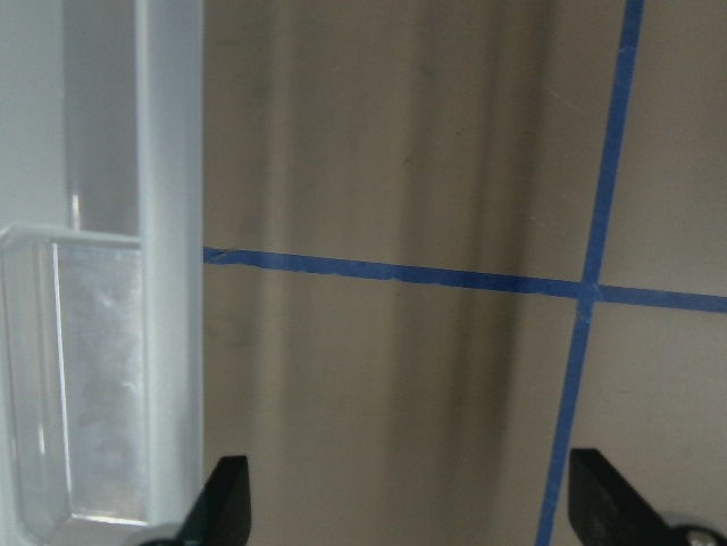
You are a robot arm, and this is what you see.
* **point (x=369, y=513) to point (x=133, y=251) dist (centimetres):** 22.4
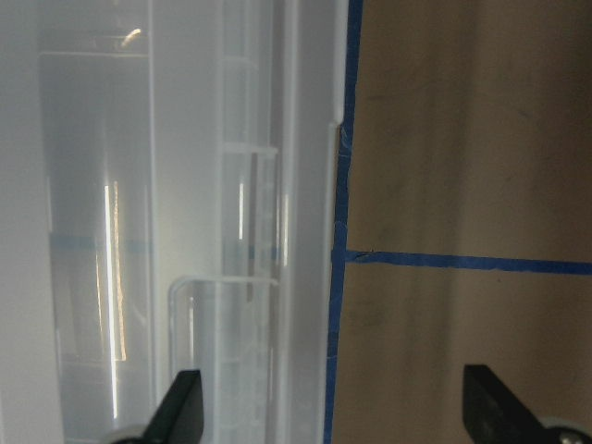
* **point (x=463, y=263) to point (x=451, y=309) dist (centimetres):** 3.9
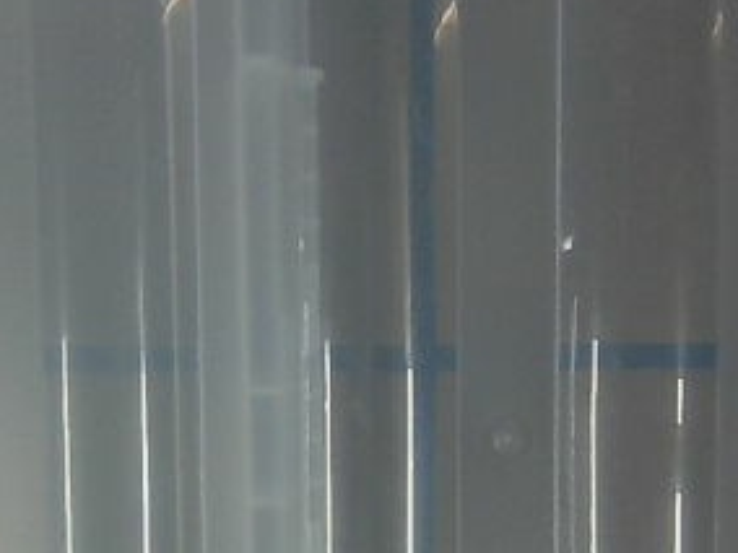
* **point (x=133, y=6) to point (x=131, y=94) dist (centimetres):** 3.3
